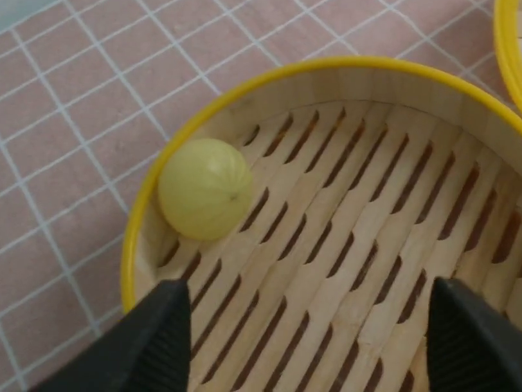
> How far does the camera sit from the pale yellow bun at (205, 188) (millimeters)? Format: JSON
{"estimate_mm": 298}
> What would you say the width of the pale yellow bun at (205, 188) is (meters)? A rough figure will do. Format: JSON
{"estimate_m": 0.05}
